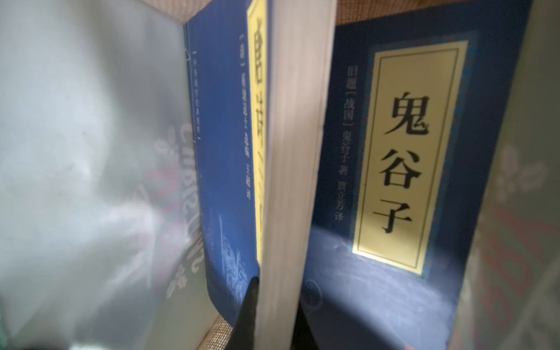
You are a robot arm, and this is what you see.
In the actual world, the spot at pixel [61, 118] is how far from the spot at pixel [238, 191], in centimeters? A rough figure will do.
8 centimetres
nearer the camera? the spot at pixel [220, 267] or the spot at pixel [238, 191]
The spot at pixel [238, 191]
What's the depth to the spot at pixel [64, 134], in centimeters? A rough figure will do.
8 centimetres
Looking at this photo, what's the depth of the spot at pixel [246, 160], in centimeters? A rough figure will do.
10 centimetres
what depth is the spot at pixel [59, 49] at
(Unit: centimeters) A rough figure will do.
8 centimetres
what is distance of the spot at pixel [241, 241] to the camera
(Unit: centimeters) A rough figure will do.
12 centimetres
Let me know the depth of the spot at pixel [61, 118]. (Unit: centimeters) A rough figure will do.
8 centimetres
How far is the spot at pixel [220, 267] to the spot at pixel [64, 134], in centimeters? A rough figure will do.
11 centimetres
